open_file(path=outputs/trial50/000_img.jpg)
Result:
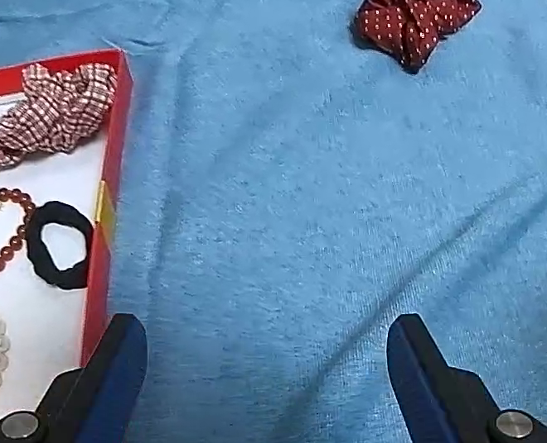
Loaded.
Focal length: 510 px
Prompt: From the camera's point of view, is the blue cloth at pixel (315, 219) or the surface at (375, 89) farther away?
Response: the surface at (375, 89)

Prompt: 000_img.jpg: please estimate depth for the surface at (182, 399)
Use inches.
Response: 8.2 in

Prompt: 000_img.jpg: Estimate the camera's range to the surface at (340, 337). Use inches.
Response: 8.7 in

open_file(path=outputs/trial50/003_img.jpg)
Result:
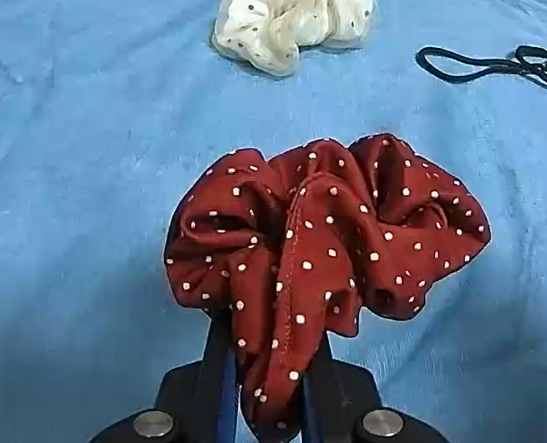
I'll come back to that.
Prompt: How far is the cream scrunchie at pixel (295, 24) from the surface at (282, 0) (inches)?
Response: 1.3 in

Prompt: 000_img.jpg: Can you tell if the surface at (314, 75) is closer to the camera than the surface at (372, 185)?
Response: no

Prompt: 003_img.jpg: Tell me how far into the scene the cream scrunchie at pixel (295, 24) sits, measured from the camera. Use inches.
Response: 13.5 in

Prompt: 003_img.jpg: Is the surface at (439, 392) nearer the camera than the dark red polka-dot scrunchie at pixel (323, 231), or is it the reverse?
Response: the dark red polka-dot scrunchie at pixel (323, 231)

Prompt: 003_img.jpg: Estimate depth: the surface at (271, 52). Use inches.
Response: 13.6 in

